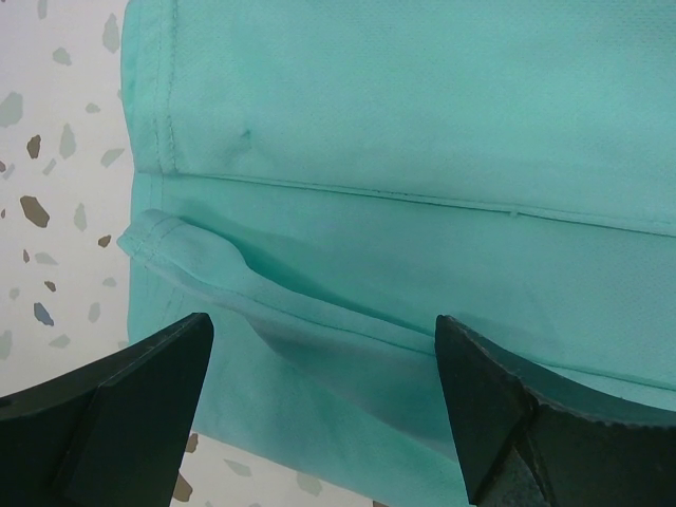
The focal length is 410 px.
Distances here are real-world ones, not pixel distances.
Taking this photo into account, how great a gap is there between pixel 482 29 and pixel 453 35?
0.010 meters

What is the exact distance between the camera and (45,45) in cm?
20.1

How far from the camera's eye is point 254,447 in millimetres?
185

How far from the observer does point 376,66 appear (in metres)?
0.159

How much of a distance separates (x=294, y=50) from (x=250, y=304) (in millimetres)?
102

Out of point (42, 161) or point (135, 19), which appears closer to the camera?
point (135, 19)

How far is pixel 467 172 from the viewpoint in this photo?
0.156 m

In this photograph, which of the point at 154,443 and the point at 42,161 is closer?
the point at 154,443

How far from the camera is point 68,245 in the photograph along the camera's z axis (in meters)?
0.212

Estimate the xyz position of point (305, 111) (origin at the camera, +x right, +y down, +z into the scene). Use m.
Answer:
(-0.015, -0.057, 0.162)

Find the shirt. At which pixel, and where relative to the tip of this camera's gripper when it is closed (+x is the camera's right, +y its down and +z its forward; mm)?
[400, 211], offset (31, -43, 18)

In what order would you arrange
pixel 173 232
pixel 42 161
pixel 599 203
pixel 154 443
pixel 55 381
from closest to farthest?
pixel 55 381 → pixel 154 443 → pixel 599 203 → pixel 173 232 → pixel 42 161

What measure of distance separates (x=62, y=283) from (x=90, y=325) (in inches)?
1.07

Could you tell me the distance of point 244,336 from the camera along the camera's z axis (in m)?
0.181

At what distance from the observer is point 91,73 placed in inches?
7.74

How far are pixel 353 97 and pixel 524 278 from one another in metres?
0.096

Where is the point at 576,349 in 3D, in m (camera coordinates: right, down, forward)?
(0.088, 0.035, 0.155)

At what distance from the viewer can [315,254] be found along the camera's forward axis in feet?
0.581
